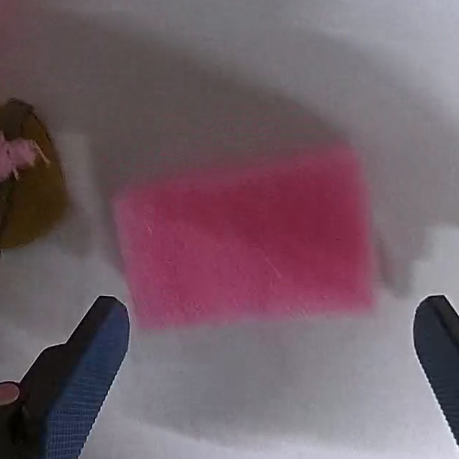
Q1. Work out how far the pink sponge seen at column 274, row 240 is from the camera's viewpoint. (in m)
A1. 0.114 metres.

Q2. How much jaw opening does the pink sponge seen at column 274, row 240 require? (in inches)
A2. 1.6 inches.

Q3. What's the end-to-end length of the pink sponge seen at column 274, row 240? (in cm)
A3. 6.8 centimetres.

